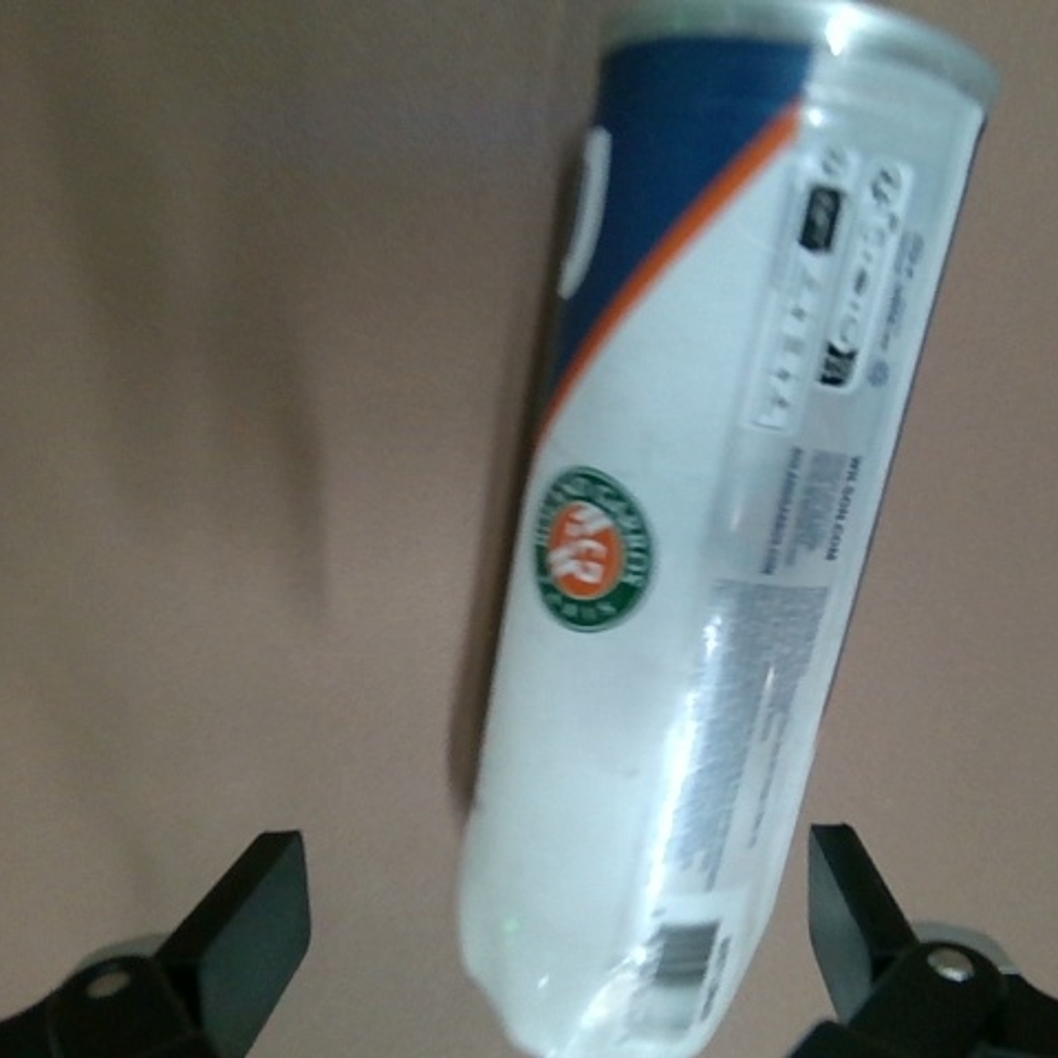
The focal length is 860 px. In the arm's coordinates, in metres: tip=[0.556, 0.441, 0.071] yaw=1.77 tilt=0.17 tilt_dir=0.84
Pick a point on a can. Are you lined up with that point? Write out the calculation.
Can: at (779, 148)
Going straight down, the gripper lands at: (559, 832)
Gap right in the image ≈ 0.037 m
Gap up in the image ≈ 0.123 m
Image right, in the arm's axes = (cos(yaw), sin(yaw)) = (cos(1.77), sin(1.77)) = (-0.198, 0.980)
Image up, in the arm's axes = (-sin(yaw), cos(yaw)) = (-0.980, -0.198)
Move = gap right × image right + gap up × image up = 0.037 × (-0.198, 0.980) + 0.123 × (-0.980, -0.198) = (-0.128, 0.012) m
Target = tip + move = (0.556, 0.441) + (-0.128, 0.012) = (0.428, 0.453) m
Distance to move = √((-0.128)² + 0.012²) = 0.129 m
Lined up (within 0.02 m)? 0.129 ≥ 0.02, so no
